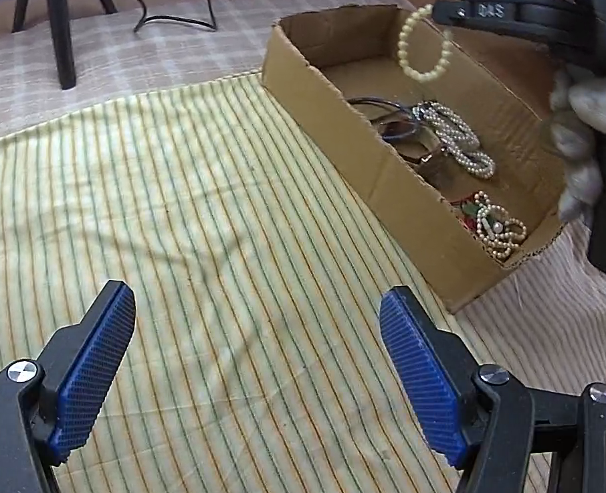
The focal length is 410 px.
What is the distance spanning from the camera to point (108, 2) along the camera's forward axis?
0.35m

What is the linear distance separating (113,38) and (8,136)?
0.524 feet

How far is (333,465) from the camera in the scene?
0.20 m

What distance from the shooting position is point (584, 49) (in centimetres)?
14.0

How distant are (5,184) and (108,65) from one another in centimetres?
15.3

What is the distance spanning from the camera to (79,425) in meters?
0.07

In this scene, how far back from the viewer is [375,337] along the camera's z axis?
0.24 m

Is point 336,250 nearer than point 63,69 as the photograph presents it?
Yes

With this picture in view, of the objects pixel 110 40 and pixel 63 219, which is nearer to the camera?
pixel 63 219

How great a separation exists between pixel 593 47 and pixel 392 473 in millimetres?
235

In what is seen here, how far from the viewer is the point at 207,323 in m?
0.23

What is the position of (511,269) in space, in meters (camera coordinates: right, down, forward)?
(0.120, 0.017, 0.216)

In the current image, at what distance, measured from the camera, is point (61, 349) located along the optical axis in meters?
0.08

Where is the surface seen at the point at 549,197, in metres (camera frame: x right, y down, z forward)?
(0.226, -0.035, 0.326)

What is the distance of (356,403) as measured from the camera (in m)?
0.22

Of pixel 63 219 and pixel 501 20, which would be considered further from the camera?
pixel 63 219

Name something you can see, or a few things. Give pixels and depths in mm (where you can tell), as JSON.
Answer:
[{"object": "bead bracelet", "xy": [423, 45]}, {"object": "cardboard box", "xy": [320, 82], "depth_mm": 265}]

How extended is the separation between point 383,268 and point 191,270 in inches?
4.85
